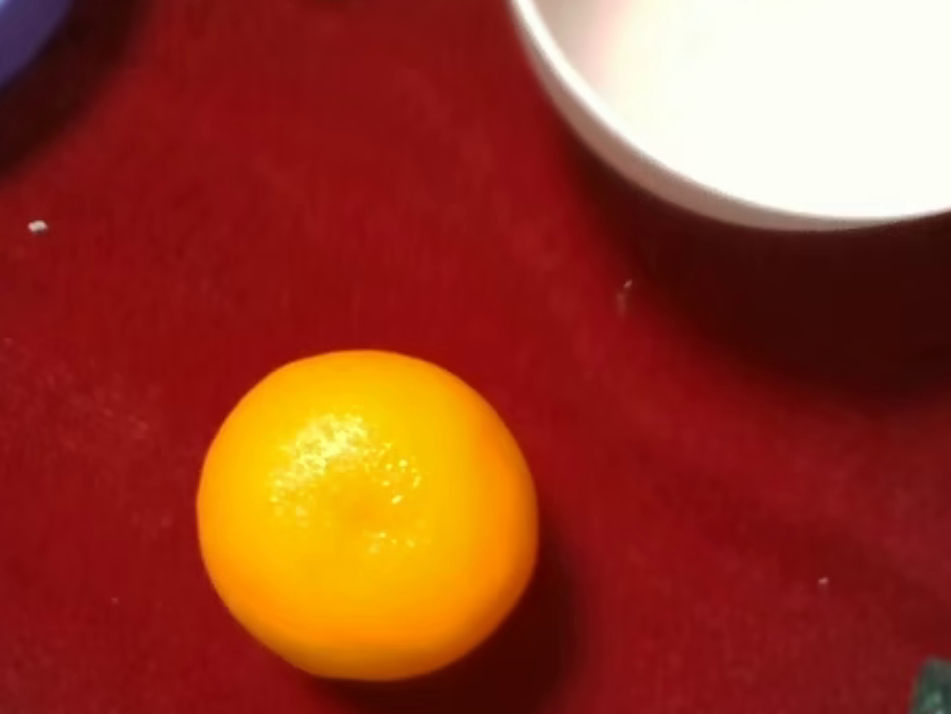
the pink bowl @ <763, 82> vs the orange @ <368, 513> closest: The orange
